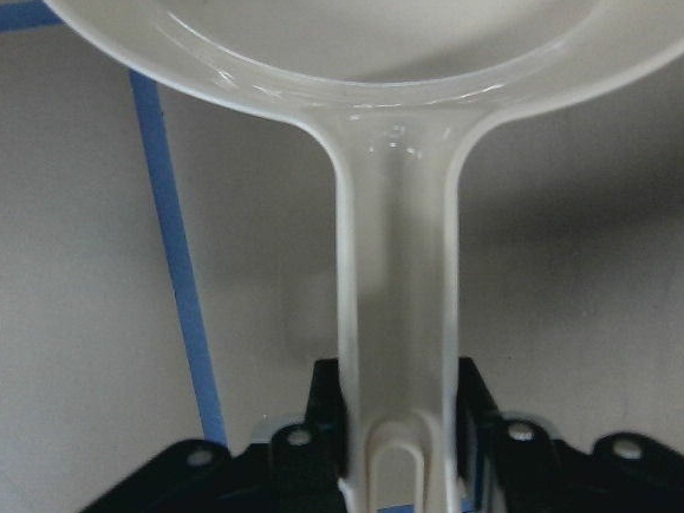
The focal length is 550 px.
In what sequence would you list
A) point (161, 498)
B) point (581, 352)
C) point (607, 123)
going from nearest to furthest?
1. point (161, 498)
2. point (607, 123)
3. point (581, 352)

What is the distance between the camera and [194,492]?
9.5cm

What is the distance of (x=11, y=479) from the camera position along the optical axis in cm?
26.3

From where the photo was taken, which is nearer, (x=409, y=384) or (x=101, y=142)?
(x=409, y=384)

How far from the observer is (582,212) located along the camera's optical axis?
0.232 meters

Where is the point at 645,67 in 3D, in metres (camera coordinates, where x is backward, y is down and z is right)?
(-0.135, -0.047, 0.075)

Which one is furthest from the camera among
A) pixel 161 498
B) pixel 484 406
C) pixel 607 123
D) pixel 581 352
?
pixel 581 352

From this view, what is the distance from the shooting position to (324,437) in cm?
10.7

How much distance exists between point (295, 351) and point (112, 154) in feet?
0.373

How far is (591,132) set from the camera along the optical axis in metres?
0.224

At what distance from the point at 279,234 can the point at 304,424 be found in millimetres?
133

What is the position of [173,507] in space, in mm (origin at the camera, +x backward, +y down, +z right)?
(-91, 41, -28)

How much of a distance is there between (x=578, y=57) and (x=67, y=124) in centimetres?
19.3

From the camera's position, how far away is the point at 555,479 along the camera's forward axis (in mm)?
94

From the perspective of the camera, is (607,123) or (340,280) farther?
(607,123)

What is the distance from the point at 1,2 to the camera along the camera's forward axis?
8.47 inches

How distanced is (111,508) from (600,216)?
0.213 meters

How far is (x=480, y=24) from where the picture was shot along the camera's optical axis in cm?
17.3

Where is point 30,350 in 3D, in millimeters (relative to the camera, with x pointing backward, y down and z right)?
(-249, 42, -139)

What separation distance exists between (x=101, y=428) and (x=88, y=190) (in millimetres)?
109

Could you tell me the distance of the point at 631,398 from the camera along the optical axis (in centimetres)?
25.0

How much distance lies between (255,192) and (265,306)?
50 mm

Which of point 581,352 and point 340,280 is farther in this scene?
point 581,352
